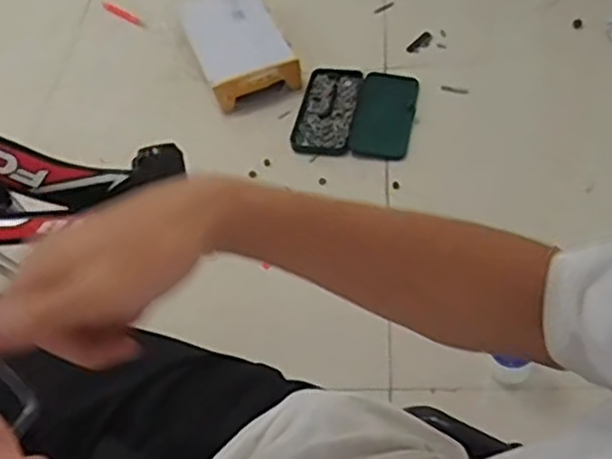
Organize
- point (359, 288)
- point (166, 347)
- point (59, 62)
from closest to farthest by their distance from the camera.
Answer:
point (359, 288), point (166, 347), point (59, 62)

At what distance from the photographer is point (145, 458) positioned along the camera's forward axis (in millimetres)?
507

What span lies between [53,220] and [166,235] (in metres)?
0.565

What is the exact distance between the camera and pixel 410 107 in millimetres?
1469

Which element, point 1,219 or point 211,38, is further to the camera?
point 211,38

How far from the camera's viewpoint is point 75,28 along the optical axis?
1.884m

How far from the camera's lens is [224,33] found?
1654 millimetres

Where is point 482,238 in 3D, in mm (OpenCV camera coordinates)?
(105, 6, 419)

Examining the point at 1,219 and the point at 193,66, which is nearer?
the point at 1,219

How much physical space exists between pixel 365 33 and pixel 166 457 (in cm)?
141.1

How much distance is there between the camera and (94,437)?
1.766 feet

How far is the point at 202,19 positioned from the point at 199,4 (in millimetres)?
40

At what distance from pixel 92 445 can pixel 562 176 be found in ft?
3.713

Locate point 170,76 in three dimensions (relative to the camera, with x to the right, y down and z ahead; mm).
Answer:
(-315, -357, 1664)

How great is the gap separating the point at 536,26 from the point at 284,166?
657 mm

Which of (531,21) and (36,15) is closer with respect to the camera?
(531,21)

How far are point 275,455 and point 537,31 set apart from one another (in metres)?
1.369

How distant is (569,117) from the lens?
4.789 feet

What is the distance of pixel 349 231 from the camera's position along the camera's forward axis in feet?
1.291

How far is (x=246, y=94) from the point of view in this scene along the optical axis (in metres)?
1.533

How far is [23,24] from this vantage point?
76.86 inches

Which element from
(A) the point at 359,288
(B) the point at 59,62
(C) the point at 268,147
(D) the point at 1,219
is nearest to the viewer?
(A) the point at 359,288

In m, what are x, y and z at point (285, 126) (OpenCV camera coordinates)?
(-0.043, -0.218, 1.494)
